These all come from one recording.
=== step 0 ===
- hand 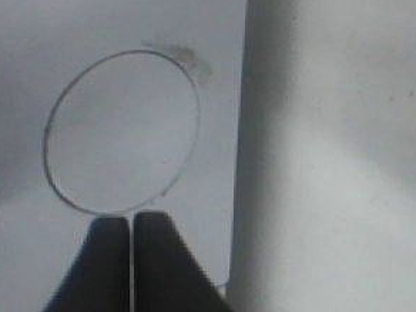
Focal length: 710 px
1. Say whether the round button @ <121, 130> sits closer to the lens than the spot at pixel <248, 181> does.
Yes
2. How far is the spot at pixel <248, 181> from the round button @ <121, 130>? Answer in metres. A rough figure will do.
0.05 m
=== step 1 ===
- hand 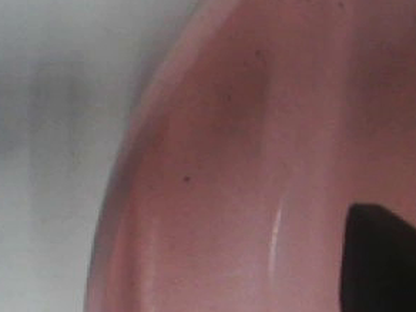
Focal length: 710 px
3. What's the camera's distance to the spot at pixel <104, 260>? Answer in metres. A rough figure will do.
0.16 m
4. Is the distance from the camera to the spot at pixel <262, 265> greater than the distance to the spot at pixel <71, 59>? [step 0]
Yes
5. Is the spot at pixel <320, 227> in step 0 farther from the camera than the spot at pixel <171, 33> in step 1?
Yes
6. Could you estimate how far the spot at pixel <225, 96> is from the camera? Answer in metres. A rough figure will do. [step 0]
0.15 m
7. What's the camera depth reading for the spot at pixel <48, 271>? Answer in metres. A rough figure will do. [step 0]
0.15 m
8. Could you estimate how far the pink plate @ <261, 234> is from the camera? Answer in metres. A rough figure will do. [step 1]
0.17 m
